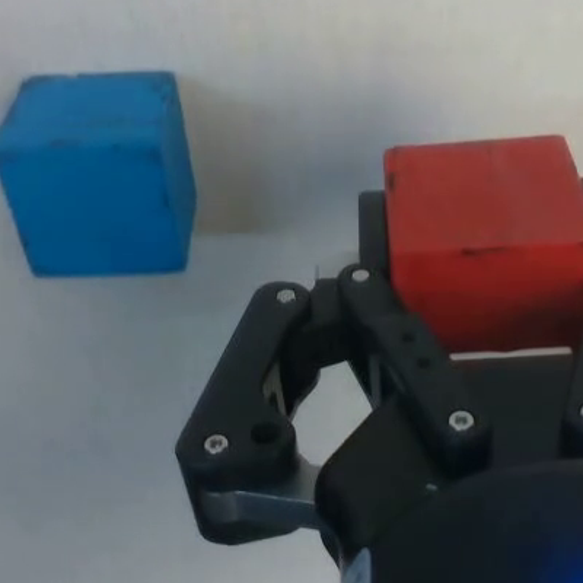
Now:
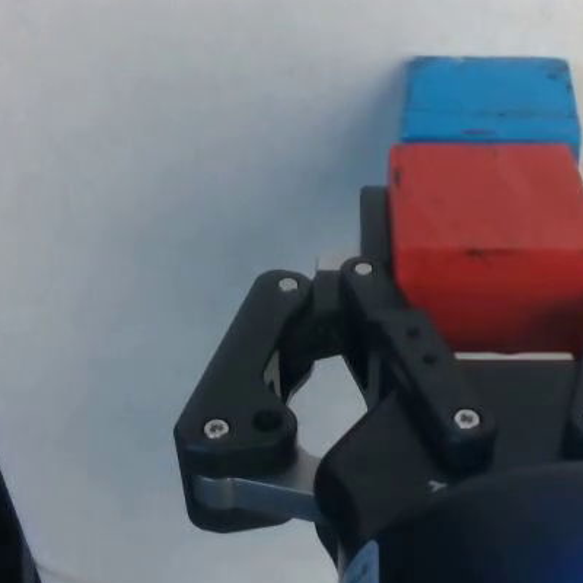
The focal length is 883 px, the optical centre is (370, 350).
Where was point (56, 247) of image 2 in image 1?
out of view
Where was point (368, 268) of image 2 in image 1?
moved
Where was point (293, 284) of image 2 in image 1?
moved
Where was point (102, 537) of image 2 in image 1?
out of view
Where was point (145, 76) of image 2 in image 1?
out of view
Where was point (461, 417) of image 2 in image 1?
moved
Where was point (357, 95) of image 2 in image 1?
out of view
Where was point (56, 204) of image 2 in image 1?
out of view
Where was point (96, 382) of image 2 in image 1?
out of view
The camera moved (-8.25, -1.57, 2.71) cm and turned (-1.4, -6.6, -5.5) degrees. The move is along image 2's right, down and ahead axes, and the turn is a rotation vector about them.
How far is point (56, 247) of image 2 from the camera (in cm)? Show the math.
In image 1: out of view, so can't triangulate
Depth by eye ~ 34.4 cm
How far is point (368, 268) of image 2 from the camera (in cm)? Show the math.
In image 1: it moved, so can't triangulate
Depth by eye ~ 18.5 cm
